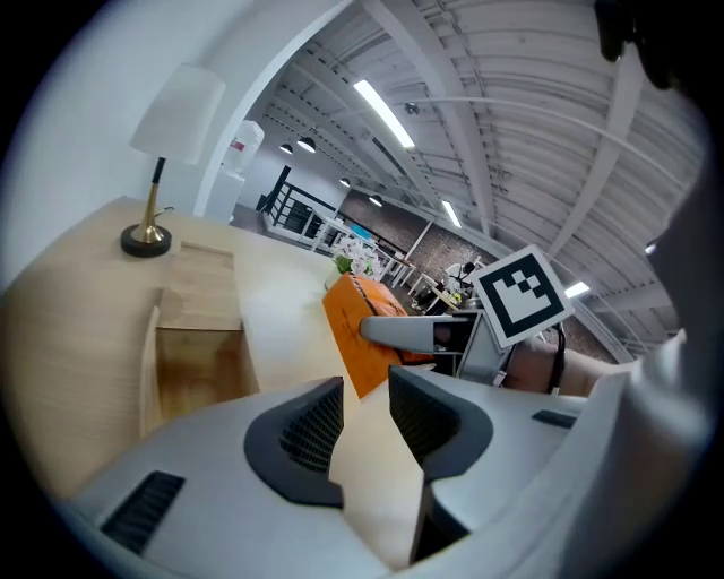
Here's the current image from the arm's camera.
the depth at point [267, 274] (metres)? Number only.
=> 0.455
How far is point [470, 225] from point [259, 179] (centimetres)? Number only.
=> 637.1
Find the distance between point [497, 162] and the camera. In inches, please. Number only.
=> 74.2
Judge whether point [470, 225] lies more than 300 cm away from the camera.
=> yes
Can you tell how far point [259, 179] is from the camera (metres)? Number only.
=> 4.038
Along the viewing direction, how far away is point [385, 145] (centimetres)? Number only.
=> 289.9
